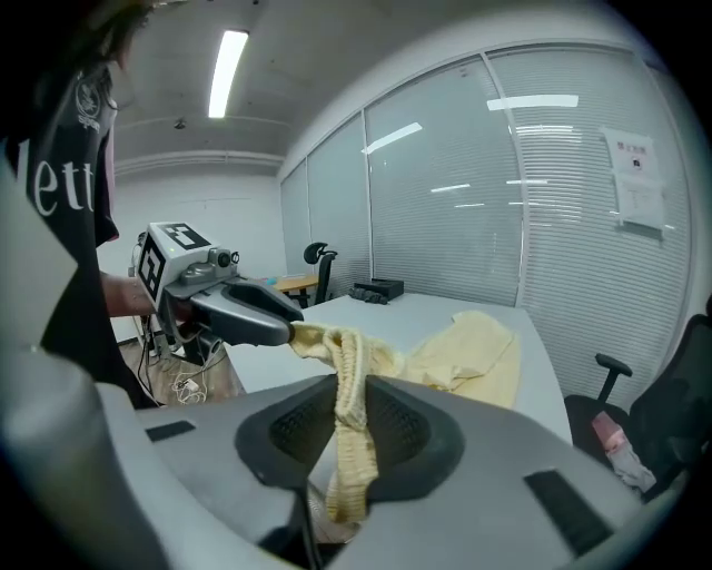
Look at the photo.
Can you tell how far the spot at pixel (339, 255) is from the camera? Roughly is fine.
1689 millimeters
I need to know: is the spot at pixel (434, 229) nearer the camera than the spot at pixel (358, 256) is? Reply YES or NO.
YES
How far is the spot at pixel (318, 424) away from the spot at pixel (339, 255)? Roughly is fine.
1672 millimeters
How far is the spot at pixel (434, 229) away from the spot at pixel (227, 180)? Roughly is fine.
3135 millimeters
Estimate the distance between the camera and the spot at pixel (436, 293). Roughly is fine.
1040 millimeters
